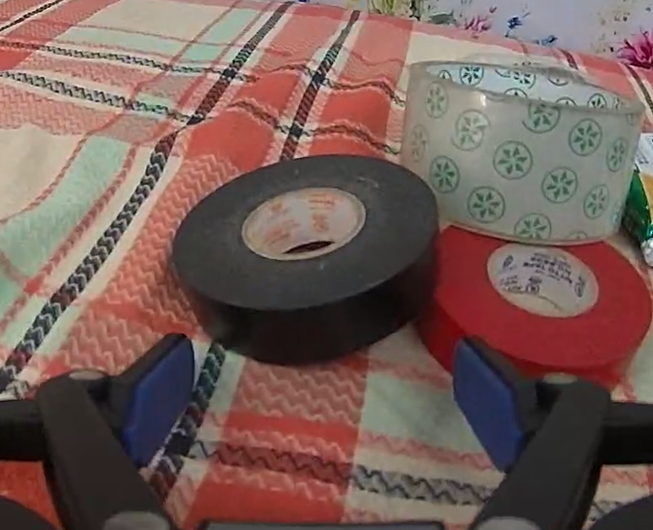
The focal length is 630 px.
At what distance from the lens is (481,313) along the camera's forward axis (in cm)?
16.5

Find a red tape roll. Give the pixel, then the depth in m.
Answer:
(541,304), 0.170 m

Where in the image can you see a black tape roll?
(307,244)

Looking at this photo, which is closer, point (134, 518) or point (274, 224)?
point (134, 518)

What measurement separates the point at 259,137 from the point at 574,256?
0.129 meters

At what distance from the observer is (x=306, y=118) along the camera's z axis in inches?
10.44

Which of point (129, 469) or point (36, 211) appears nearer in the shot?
point (129, 469)

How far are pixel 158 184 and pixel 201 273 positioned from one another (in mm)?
66

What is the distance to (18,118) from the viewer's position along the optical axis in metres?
0.238

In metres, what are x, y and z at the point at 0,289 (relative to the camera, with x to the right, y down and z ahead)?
(-0.093, 0.009, 0.164)

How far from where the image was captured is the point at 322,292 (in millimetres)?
152

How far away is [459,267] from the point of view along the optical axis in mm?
179

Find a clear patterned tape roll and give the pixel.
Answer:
(519, 164)

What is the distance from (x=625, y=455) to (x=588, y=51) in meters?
0.418

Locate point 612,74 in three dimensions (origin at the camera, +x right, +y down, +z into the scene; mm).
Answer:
(189, -122, 371)

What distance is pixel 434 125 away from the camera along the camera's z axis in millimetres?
194

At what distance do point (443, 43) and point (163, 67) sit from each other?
0.570ft

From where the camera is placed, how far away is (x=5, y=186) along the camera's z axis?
0.202 meters

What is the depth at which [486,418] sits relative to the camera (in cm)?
11.4

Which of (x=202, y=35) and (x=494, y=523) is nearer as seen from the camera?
(x=494, y=523)
